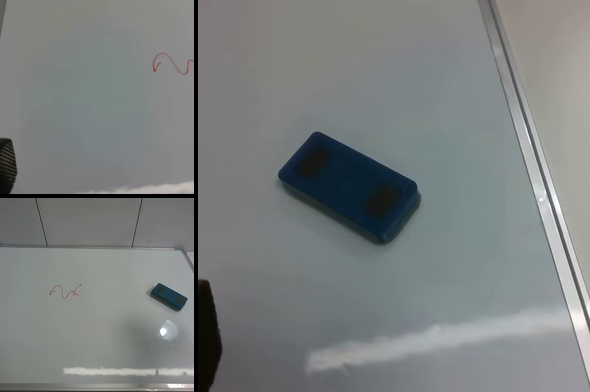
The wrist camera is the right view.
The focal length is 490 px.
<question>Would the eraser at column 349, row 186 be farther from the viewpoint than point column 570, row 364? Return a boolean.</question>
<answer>true</answer>
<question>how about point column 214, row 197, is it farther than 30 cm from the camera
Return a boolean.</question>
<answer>true</answer>
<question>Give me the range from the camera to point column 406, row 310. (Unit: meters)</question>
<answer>0.365 m</answer>
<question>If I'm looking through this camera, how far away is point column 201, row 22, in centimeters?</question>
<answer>56.0 cm</answer>
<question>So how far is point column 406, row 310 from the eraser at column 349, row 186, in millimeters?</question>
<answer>108 mm</answer>
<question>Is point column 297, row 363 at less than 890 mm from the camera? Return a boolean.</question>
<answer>true</answer>
